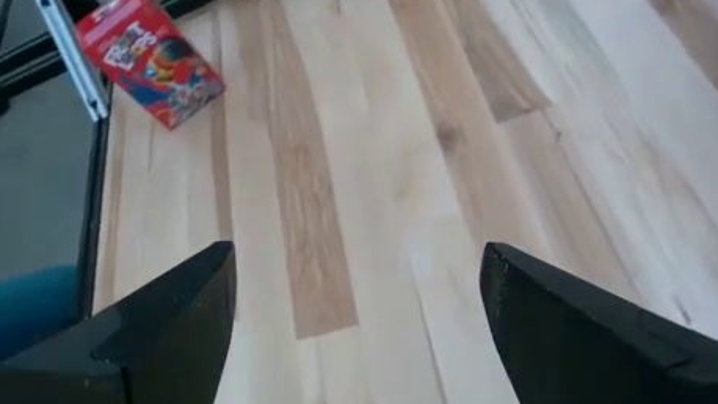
1. Depth reading at point (478, 180) in cm? Just the number.
36.5
2. Point to a red box.
(149, 54)
